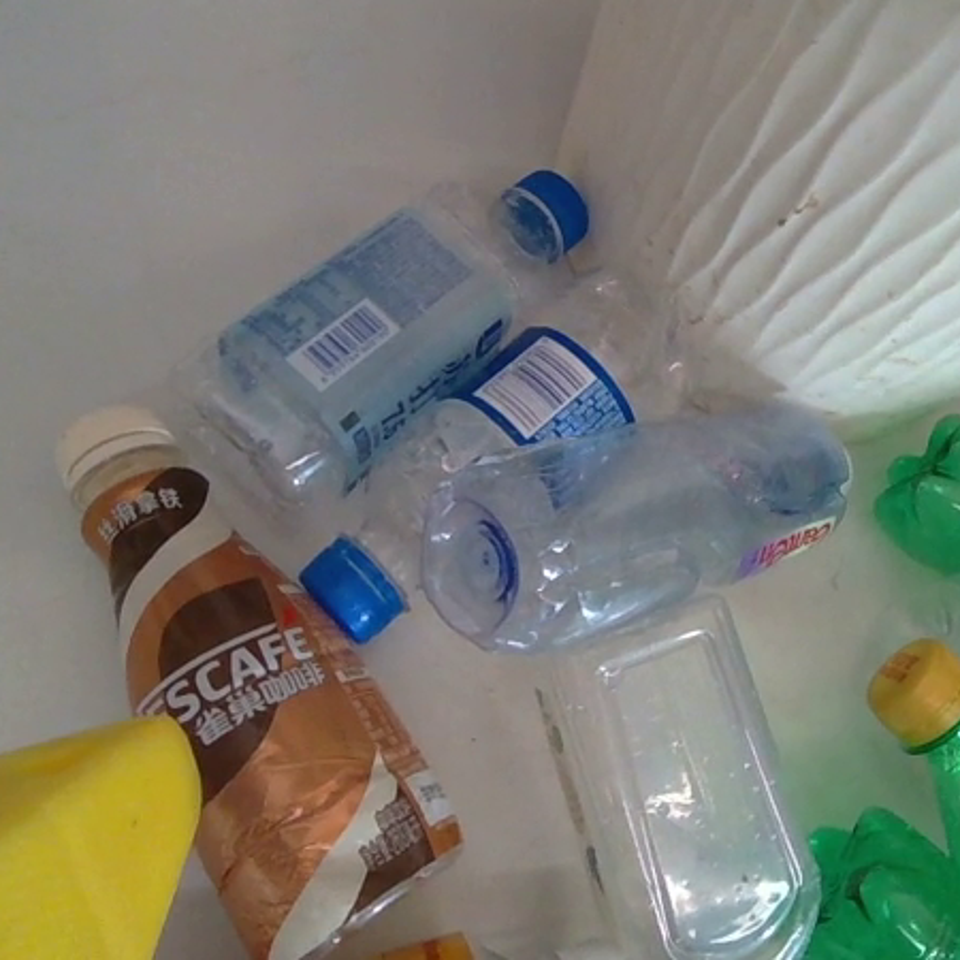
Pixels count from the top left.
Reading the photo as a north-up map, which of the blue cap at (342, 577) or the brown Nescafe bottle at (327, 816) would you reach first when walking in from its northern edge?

the blue cap

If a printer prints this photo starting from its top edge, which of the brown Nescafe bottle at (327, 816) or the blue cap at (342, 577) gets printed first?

the blue cap

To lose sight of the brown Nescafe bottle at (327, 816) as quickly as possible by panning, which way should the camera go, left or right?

right

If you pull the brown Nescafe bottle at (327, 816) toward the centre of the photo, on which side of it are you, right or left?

right

